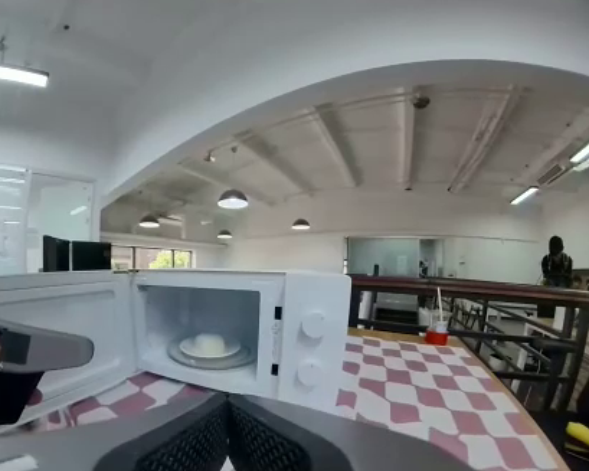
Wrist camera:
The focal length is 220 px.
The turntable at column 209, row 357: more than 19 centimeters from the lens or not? Yes
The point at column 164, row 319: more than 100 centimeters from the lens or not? No
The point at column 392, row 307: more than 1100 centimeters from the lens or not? No
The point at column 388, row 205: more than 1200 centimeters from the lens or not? No
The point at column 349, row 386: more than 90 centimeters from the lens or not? No
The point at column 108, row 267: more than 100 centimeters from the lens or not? Yes
